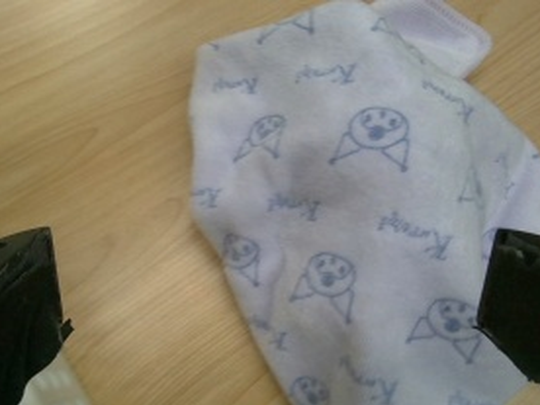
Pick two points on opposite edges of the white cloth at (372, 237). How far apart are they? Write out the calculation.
True size ≈ 15.9 cm
Edges: (245, 312), (530, 145)
Size in pixels = √((530 - 245)² + (312 - 145)²) = 330 px
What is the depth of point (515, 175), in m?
0.198
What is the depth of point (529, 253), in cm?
7.5
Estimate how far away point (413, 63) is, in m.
0.173
